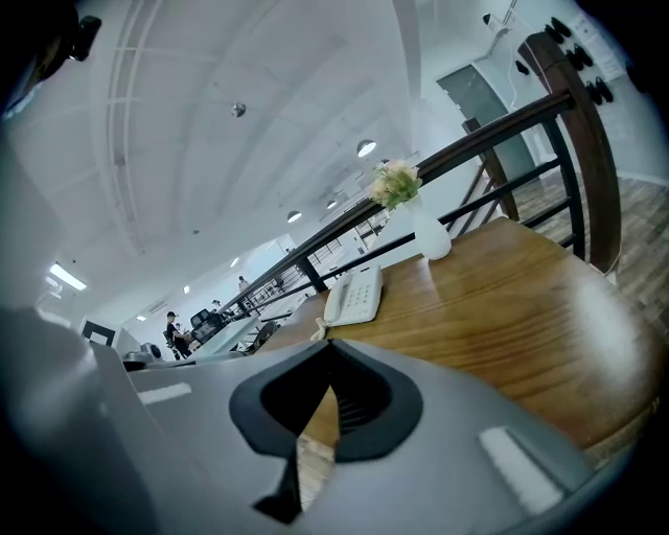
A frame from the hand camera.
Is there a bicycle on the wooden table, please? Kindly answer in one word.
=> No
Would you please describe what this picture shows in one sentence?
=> A tilted wide-angle view from a gripper shows a wooden table with a white telephone and a white vase of flowers beside a dark railing, in a bright room with a white ceiling and people in the background.
How far off is the telephone at 354,298 from whoever took this picture? Answer in cm.
=> 59.6
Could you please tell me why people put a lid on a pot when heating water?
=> A lid keeps heat and steam in, so the water boils faster.
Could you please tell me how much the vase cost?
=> I can't tell from the photo how much the vase cost.
how far away is the spot at 324,326 from the camera in this shot
Answer in cm.
=> 60.5
